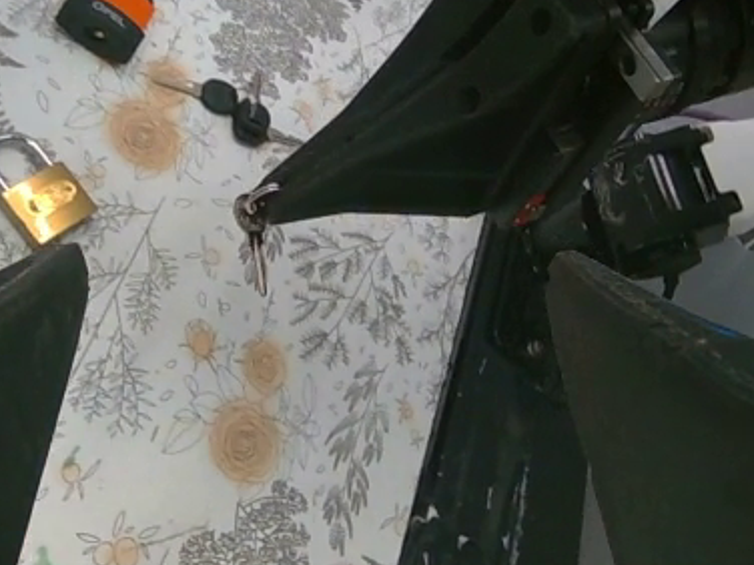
Operator: Printing this photo line by line beginning at the top, would the brass padlock at [49, 203] start printing earlier than the orange-and-black padlock at [107, 13]?
Robot: no
Operator: Which edge of the photo, right or left, is the brass padlock at [49, 203] farther from?
Robot: right
Operator: If a gradient fades the image to black at its top edge, which of the orange-and-black padlock at [107, 13] or the brass padlock at [49, 203] would be dimmed more?
Robot: the orange-and-black padlock
